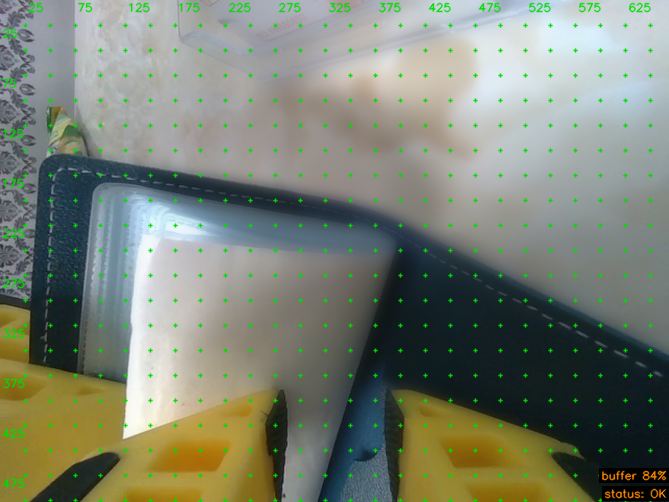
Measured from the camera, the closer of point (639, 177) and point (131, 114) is point (639, 177).
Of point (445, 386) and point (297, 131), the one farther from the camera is point (297, 131).
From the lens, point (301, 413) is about 3.7 in away.
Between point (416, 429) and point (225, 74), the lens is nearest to point (416, 429).
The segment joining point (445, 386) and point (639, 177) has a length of 2.1 in.
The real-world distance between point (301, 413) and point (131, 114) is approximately 11.0 in.
